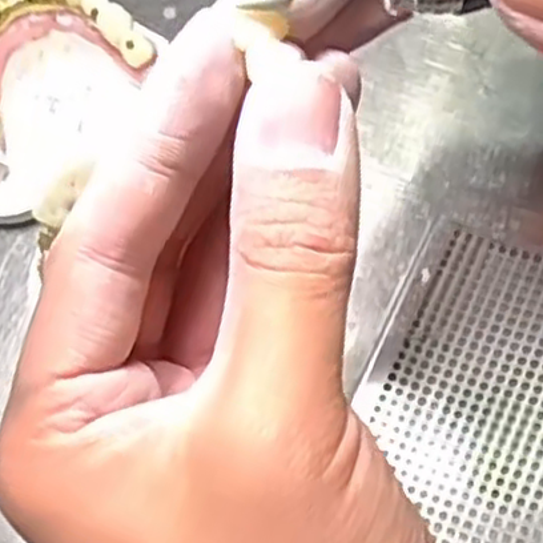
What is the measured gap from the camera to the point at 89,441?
147 mm

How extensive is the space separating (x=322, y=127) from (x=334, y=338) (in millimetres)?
35

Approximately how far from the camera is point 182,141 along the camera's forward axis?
14.9cm

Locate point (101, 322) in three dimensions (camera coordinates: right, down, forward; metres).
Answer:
(-0.030, 0.009, 0.152)

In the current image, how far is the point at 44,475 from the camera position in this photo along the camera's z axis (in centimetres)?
14.7

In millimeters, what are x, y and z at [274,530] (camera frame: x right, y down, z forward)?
(1, 39, 128)

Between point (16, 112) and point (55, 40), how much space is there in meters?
0.03

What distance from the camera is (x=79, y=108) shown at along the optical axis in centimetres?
28.3

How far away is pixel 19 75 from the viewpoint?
0.943 feet

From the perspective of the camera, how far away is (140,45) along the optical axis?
272mm

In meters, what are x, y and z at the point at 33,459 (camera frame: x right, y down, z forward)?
(-0.041, 0.033, 0.149)

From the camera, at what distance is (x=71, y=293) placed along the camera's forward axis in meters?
0.15

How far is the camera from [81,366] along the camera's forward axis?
0.15 metres

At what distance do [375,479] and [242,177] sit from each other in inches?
2.14

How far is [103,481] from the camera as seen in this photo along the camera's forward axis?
0.473 ft
